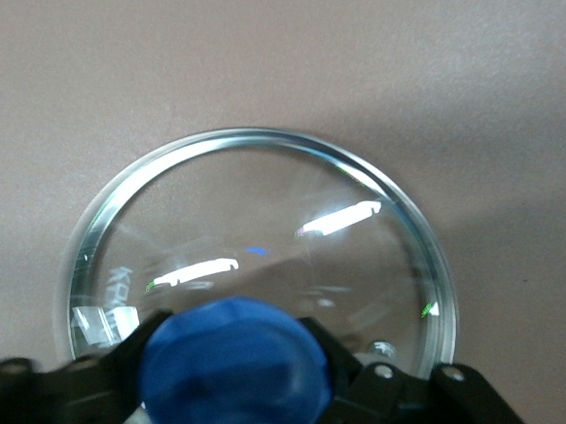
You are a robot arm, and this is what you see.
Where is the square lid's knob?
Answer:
The lid is round; its knob is at the bottom.
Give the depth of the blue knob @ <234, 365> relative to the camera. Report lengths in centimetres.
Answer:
11.9 cm or so.
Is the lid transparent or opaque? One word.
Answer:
Transparent
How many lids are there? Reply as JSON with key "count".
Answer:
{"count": 1}
